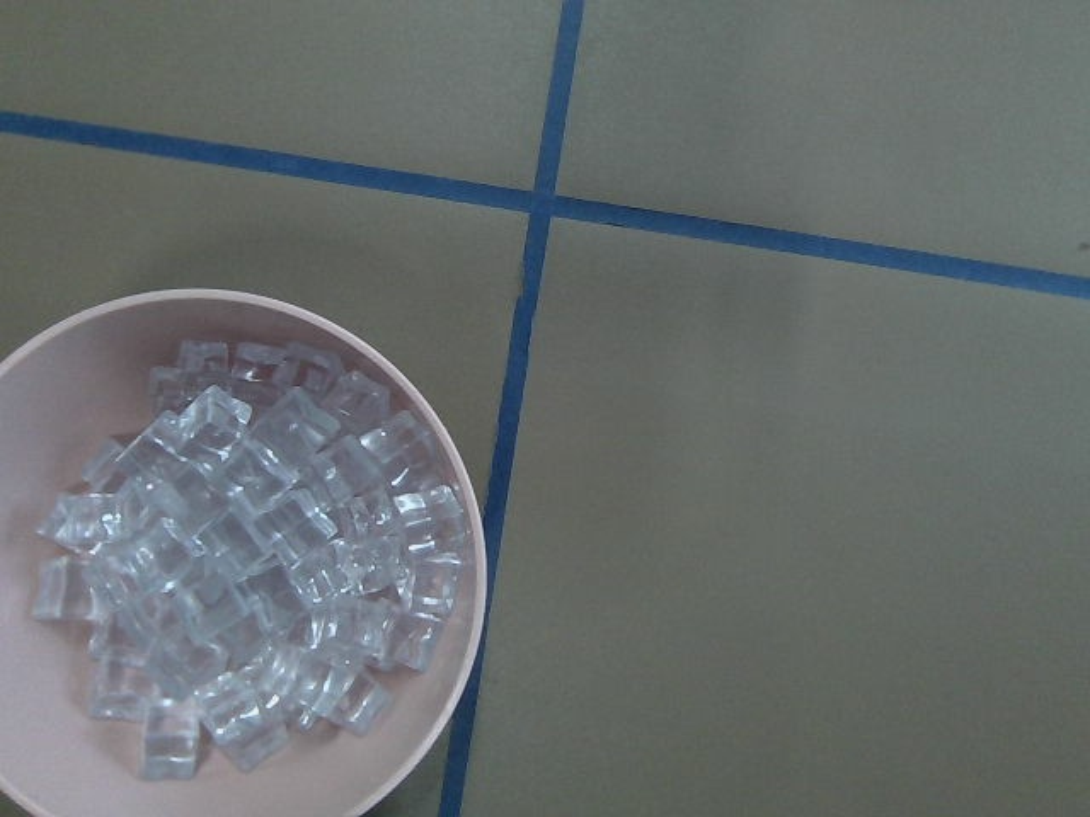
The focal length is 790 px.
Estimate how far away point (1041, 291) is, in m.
0.378
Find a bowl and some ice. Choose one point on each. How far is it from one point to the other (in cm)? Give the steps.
Bowl: pixel (74, 383), depth ~ 30.3 cm
Ice: pixel (172, 724), depth ~ 31.6 cm
Difference across the image ~ 14.0 cm
Depth difference = 31.6 - 30.3 = 1.3 cm
Straight-line distance = sqrt(difference across the image**2 + depth difference**2) = sqrt(14.0**2 + 1.3**2) = 14.1 cm
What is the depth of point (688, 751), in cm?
37.5
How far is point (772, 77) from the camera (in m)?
0.374
